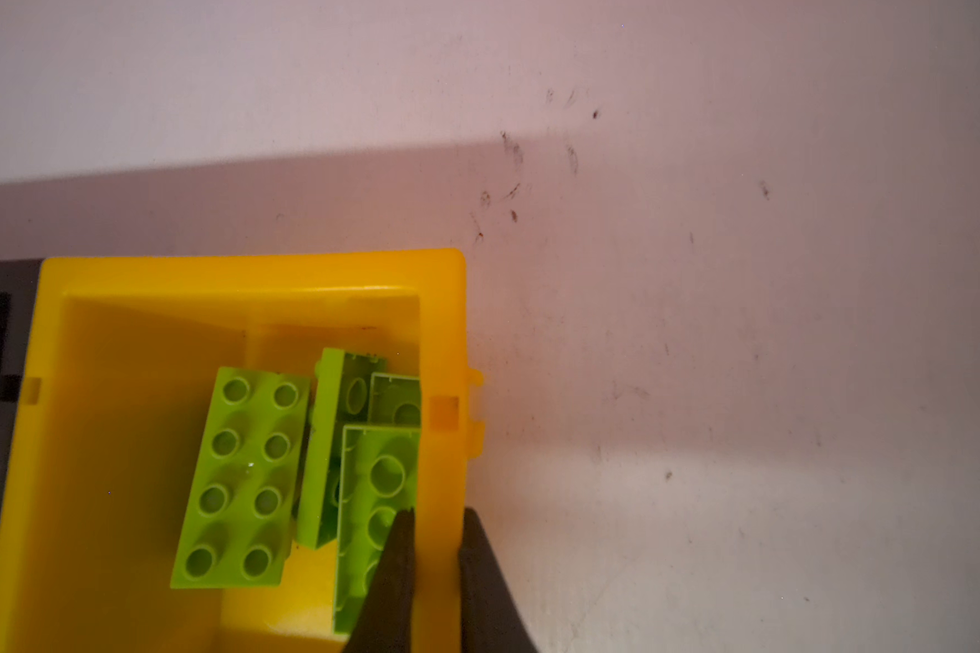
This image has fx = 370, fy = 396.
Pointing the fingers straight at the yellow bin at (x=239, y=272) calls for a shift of 51 millimetres left and 52 millimetres up.
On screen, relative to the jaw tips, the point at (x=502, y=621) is lower.
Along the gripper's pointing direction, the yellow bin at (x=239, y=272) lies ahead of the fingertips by 34 millimetres.
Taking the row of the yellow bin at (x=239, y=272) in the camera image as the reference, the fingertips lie below it.
